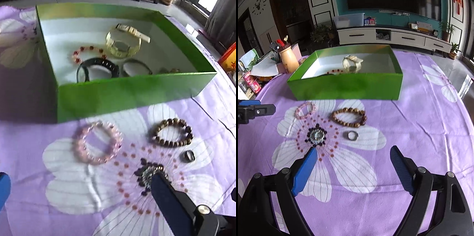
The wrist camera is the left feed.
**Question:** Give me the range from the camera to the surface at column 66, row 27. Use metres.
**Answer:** About 0.29 metres.

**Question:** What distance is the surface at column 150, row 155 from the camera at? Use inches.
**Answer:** About 9 inches from the camera.

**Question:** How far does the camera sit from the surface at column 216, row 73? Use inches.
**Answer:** Its depth is about 10 inches.

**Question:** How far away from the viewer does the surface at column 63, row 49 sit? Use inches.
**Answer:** About 11 inches.

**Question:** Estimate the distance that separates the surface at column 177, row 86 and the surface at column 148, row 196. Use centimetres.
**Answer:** Close to 16 centimetres.

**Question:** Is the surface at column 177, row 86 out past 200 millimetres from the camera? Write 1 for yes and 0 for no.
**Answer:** 1

